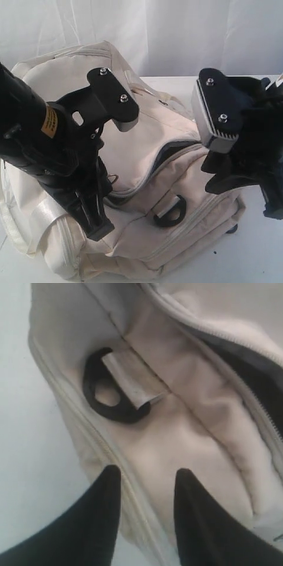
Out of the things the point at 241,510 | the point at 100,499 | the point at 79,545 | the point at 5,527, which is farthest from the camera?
the point at 5,527

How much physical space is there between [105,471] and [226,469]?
0.243 feet

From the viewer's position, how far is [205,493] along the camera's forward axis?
0.317 feet

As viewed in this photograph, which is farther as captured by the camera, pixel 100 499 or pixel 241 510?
pixel 241 510

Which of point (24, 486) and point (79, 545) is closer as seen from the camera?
point (79, 545)

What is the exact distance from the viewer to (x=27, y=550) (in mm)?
64

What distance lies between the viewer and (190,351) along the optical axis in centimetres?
16.3

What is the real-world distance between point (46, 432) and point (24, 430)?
20 millimetres

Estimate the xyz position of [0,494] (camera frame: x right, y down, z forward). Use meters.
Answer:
(-0.133, 0.066, 0.284)

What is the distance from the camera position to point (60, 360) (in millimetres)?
166

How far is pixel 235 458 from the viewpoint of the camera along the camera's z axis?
0.153 meters

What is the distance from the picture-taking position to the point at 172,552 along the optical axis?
0.513ft

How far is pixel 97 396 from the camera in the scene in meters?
0.170

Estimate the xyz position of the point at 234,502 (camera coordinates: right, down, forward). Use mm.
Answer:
(48, 40, 151)

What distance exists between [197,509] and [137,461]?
79mm

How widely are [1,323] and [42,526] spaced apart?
201 mm

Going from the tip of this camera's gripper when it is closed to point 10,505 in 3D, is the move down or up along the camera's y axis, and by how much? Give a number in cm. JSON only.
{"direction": "down", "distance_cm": 5.0}

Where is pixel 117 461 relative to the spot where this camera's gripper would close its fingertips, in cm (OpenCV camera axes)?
(-1.6, -0.6, 4.5)

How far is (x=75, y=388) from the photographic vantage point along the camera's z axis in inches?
6.67

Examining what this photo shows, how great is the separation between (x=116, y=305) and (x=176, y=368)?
0.050 m

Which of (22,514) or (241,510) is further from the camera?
(22,514)

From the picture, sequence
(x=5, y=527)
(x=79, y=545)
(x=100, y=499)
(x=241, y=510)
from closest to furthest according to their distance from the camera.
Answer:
(x=79, y=545)
(x=100, y=499)
(x=241, y=510)
(x=5, y=527)

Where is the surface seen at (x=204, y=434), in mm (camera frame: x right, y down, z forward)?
(36, 5, 162)

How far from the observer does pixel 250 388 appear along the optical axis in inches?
6.04

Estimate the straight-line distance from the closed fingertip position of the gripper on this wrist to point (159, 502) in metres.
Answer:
0.036

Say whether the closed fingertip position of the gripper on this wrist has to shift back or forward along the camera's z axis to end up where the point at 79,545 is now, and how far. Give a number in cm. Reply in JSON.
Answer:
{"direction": "back", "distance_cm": 5.5}

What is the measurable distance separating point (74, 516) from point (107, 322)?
0.122m
